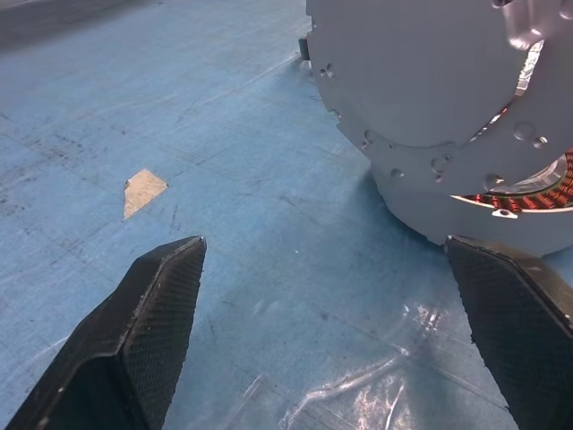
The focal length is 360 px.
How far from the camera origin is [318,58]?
12.2 centimetres

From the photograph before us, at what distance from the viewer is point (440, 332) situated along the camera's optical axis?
12.0 centimetres

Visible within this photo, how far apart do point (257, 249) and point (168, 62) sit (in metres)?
0.224

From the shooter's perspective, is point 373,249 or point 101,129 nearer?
point 373,249

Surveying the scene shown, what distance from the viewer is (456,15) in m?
0.078

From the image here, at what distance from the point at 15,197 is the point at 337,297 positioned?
17.3cm

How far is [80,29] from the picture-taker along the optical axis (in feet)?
1.213

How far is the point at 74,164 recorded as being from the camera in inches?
7.92

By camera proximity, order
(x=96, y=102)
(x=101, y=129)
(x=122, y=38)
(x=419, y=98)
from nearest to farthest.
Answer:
(x=419, y=98) → (x=101, y=129) → (x=96, y=102) → (x=122, y=38)

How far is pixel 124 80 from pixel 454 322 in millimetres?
282

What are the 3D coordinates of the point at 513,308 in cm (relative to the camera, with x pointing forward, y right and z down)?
(7.1, 4.6, 1.9)

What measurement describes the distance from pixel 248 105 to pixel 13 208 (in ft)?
0.482

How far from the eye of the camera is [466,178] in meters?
0.105

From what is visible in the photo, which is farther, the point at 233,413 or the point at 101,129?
the point at 101,129

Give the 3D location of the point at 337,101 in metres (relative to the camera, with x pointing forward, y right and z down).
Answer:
(0.128, 0.019, -0.042)

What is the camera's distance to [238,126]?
0.220 meters

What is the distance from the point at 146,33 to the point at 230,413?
36.3 centimetres

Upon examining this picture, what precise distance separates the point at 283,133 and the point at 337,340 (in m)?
0.132

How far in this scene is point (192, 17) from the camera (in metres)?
0.374

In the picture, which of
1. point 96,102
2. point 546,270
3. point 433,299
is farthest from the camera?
point 96,102

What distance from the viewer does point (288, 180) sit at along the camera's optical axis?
18.1 centimetres

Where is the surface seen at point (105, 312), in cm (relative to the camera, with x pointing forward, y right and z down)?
(6.5, -3.4, 1.8)

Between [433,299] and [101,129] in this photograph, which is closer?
[433,299]
